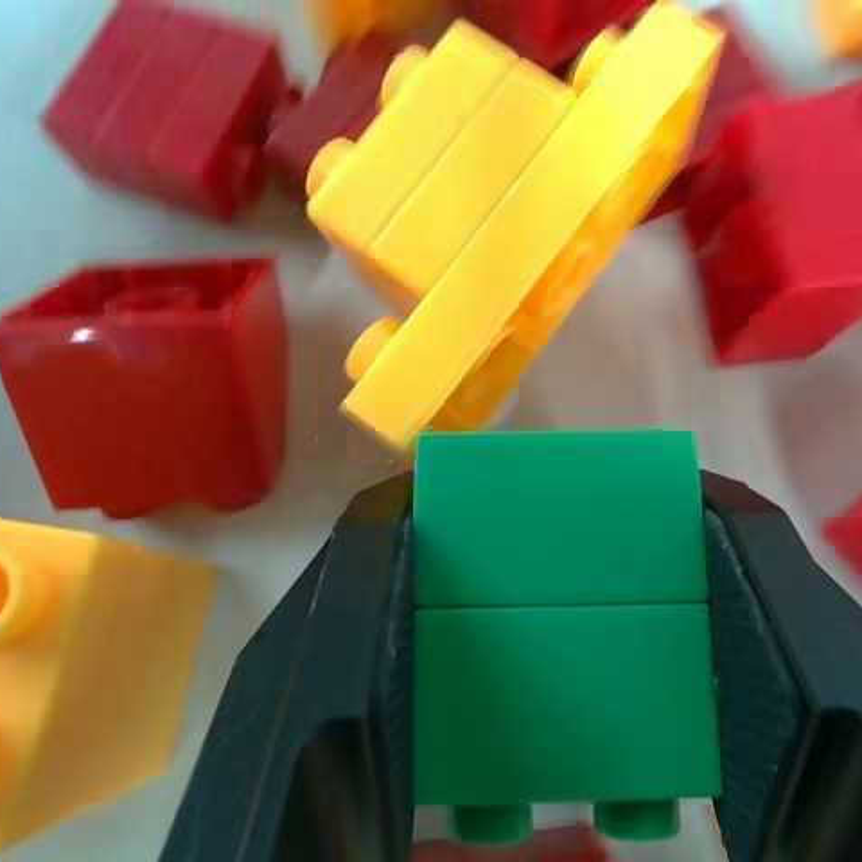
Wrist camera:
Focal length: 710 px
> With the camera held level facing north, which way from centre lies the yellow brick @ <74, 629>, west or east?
west
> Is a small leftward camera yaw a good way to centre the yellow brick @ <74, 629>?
yes
